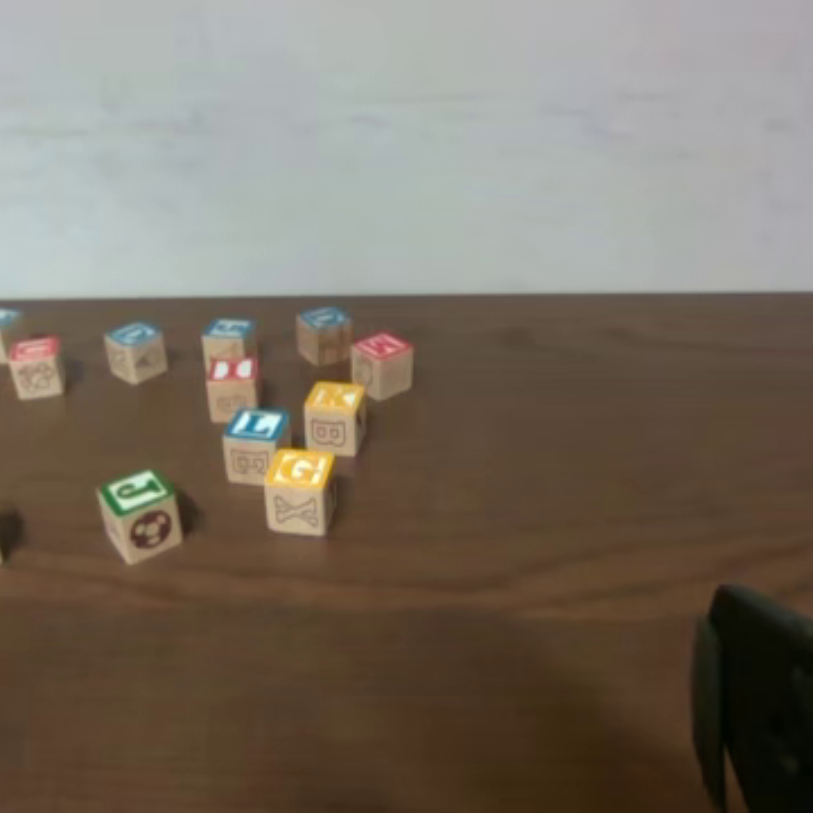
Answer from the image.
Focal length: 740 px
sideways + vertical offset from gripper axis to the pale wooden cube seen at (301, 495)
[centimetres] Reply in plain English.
In the gripper's own frame, pointing the fingers straight at the pale wooden cube seen at (301, 495) calls for a shift of 0.6 cm left and 11.2 cm down.
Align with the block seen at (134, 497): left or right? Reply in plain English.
For alignment with the block seen at (134, 497), the direction of travel is left.
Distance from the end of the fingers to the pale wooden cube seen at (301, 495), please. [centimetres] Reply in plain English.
From the fingertips, the distance to the pale wooden cube seen at (301, 495) comes to 25.1 cm.
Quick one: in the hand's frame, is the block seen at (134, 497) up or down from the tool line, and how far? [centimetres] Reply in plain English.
The gripper's vertical error to the block seen at (134, 497), expressed in its own frame, is 11.2 cm down.
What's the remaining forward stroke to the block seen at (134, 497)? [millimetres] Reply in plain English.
The forward distance from the fingertips along the approach axis to the block seen at (134, 497) is 223 mm.
